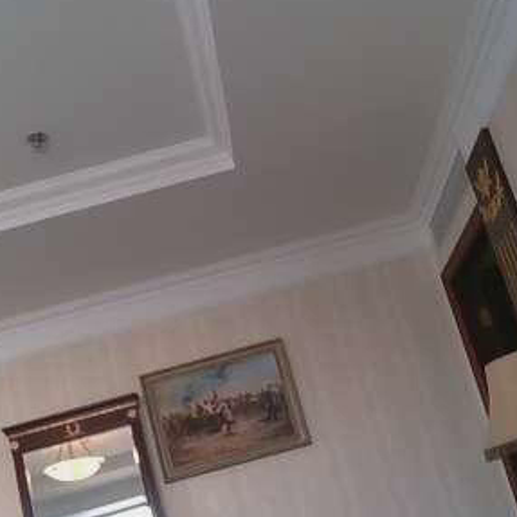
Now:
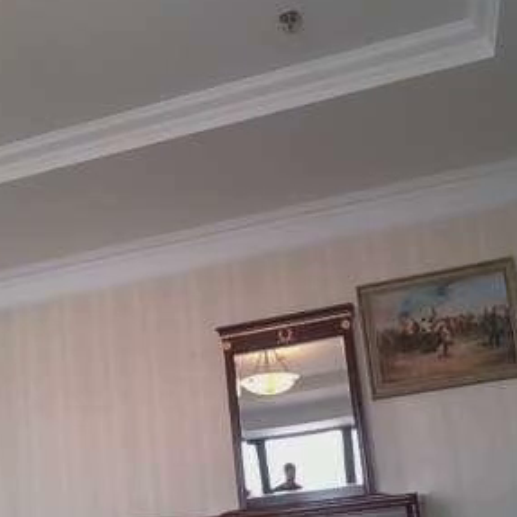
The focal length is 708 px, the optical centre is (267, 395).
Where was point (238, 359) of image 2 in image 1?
[28, 457]
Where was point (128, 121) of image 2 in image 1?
out of view
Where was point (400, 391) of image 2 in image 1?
[191, 473]
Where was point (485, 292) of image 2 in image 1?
[259, 372]
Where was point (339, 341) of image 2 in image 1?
[127, 430]
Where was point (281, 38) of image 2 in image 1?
[31, 156]
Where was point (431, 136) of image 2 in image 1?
[192, 234]
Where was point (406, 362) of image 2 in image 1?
[193, 445]
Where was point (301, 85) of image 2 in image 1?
[58, 196]
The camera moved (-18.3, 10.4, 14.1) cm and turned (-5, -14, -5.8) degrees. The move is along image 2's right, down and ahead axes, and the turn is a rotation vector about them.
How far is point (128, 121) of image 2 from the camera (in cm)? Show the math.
In image 1: out of view, so can't triangulate
Depth by eye ≈ 294.5 cm
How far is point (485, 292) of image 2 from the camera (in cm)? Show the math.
In image 1: (259, 372)
Lens distortion: small
Corrected for the turn = (259, 372) rotated by (5, 14, 5.8) degrees = (441, 316)
Disparity in x = 441 - 485 = -44 px
Pixels from centre = 441 - 267 = 174 px
Depth = (focal length * move right - pixels from centre * move ahead) / disparity = (708 * (-18.3) - 174 * 14.1) / (-44) = (-12956.4 - 2453.4) / (-44) = -15409.8 / (-44) = 350.2 cm
